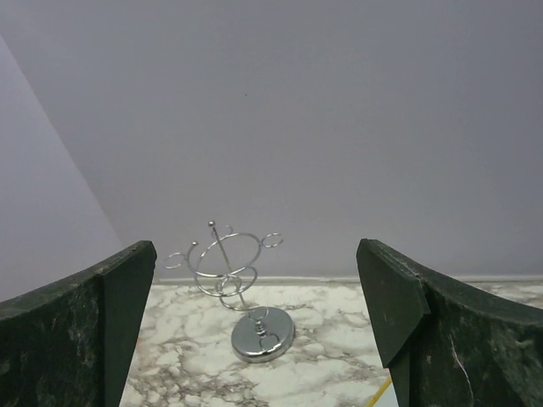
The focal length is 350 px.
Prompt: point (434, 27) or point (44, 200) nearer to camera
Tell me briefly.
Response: Point (434, 27).

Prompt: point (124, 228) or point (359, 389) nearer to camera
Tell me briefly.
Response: Point (359, 389).

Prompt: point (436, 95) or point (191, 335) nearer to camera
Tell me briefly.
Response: Point (436, 95).

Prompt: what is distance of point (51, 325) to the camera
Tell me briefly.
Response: Approximately 7.7cm.

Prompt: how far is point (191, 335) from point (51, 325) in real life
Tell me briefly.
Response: Somewhere around 83.7cm.

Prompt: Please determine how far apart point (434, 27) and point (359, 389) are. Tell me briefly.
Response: Best guess: 64.1cm.

